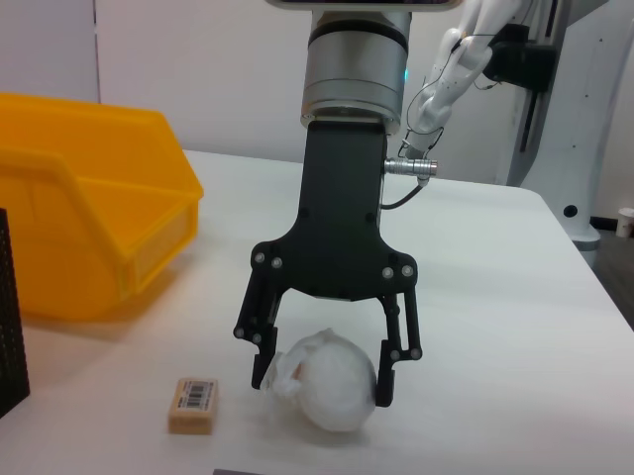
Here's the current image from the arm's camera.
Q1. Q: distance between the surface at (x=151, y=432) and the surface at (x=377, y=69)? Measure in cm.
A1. 22.0 cm.

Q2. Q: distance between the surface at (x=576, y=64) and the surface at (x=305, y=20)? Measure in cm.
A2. 138.5 cm.

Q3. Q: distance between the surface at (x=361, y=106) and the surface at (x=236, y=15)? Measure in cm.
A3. 56.9 cm.

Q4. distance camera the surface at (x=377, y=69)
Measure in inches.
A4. 11.5 in.

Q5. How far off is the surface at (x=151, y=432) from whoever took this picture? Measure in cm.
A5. 32.0 cm.

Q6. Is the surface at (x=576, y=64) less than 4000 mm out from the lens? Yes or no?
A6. Yes.

